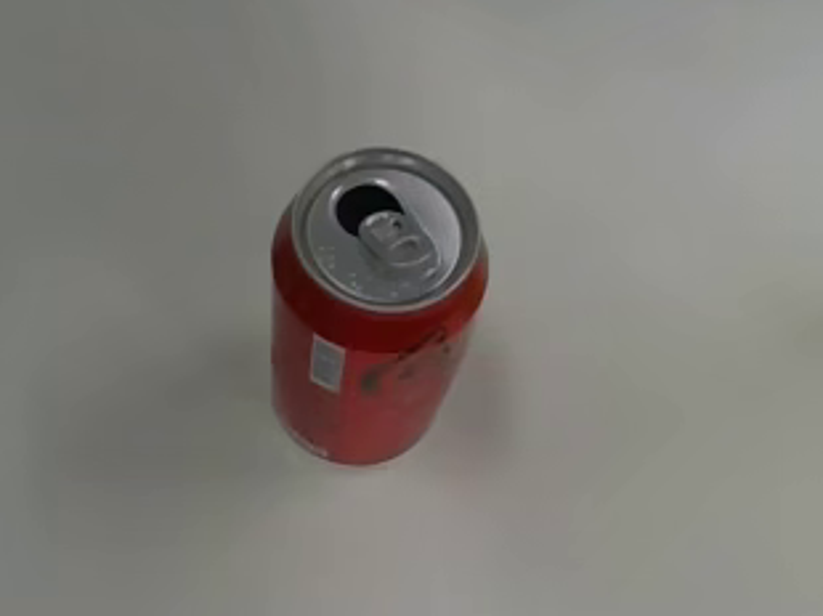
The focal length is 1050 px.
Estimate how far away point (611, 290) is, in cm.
45.2
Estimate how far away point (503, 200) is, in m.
0.460
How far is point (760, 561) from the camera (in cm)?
41.5
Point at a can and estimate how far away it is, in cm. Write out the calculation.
Pixel: (378, 309)
Edges: (272, 308), (479, 308)
Span in pixels = 479 - 272 = 207 px
True span ≈ 6.2 cm
Distance = focal length · true span / span in pixels = 1050 · 6.2 / 207 = 31.4 cm
